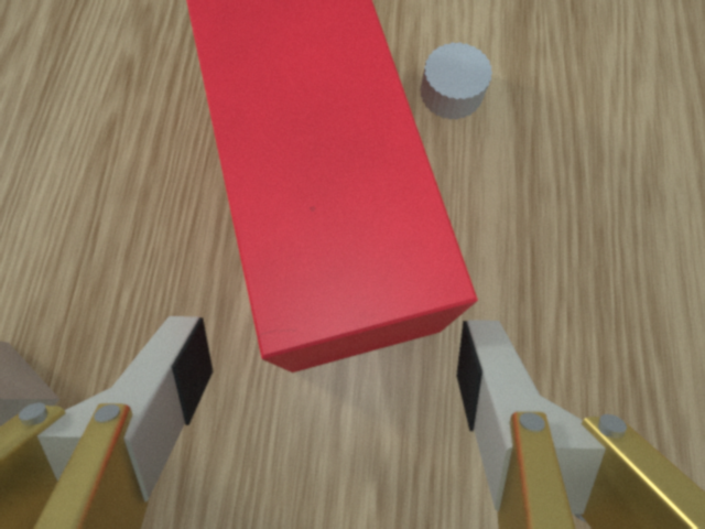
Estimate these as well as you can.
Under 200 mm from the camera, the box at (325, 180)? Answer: yes
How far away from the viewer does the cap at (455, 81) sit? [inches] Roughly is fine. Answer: 7 in
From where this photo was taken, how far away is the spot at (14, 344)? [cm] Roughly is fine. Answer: 16 cm
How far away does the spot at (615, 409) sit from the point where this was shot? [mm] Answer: 155 mm
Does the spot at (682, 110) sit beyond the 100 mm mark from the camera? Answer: yes
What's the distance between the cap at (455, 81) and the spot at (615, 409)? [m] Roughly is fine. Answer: 0.13 m
